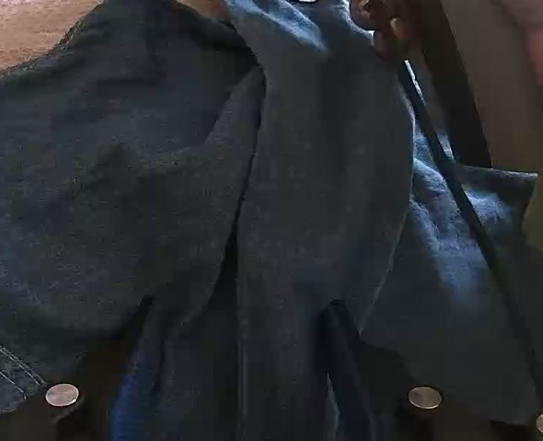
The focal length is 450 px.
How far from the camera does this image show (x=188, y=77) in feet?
0.495

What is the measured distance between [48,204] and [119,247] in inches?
0.93

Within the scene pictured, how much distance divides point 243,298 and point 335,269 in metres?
0.026

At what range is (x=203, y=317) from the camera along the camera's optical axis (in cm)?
10.7

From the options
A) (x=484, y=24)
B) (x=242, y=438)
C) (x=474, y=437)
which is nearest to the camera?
(x=474, y=437)

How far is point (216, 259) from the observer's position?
0.366ft

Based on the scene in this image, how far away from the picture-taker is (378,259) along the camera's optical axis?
0.126 meters

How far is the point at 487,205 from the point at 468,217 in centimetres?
1.9

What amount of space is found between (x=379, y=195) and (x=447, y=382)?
2.56 inches

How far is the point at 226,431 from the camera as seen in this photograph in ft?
0.315

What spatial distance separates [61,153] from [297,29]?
0.111m

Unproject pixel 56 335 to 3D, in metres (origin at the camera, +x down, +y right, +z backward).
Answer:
(0.028, -0.050, -0.093)

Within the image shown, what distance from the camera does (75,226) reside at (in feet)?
0.348

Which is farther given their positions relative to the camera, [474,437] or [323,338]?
[323,338]

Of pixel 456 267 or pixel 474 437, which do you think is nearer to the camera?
pixel 474 437

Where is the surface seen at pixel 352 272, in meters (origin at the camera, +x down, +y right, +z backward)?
(0.014, 0.022, -0.120)

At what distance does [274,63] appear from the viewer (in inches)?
5.55

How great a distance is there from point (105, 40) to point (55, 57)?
1.9 centimetres

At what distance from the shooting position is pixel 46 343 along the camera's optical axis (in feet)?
0.302

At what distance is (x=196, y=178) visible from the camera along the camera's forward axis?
4.58 inches

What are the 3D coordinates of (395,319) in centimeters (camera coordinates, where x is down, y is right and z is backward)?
(3.1, 3.9, -13.2)

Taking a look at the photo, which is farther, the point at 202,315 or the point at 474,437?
the point at 202,315

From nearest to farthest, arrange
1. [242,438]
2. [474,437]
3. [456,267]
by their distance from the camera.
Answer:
1. [474,437]
2. [242,438]
3. [456,267]
